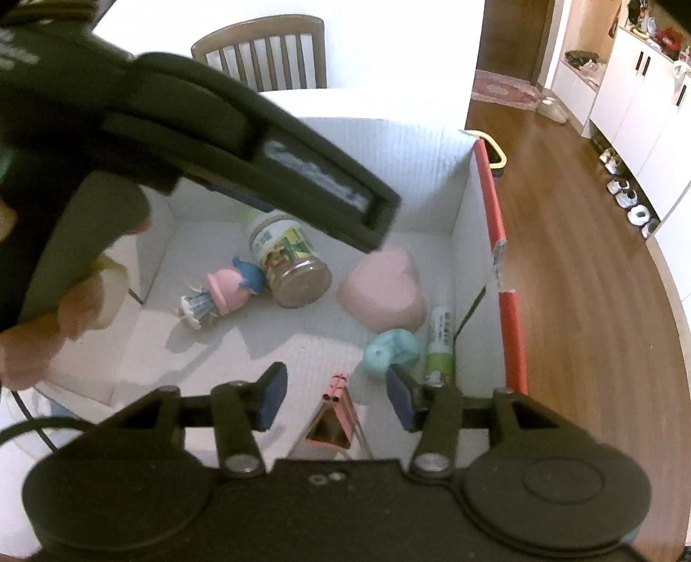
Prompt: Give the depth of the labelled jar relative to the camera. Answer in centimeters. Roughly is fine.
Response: 22 cm.

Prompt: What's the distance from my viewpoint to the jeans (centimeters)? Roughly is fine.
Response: No jeans in this image.

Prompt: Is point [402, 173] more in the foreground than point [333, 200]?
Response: No.

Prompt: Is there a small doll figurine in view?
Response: Yes.

